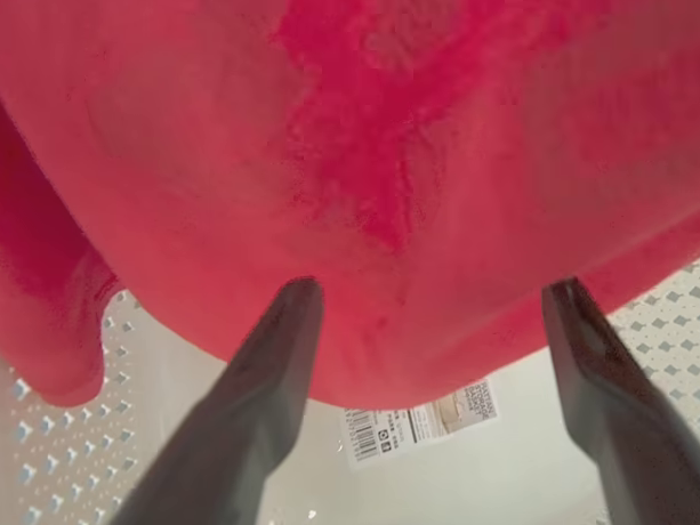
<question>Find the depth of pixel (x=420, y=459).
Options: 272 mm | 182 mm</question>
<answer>272 mm</answer>
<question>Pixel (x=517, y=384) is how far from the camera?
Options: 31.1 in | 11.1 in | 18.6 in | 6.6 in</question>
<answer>11.1 in</answer>
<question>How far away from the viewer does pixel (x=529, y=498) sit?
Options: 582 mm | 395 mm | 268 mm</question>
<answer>268 mm</answer>
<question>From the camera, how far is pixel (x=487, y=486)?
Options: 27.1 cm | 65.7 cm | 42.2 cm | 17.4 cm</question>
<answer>27.1 cm</answer>
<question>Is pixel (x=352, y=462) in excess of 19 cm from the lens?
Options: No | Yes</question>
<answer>Yes</answer>
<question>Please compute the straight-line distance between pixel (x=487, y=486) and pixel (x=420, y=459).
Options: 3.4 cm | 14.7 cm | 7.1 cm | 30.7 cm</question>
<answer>3.4 cm</answer>
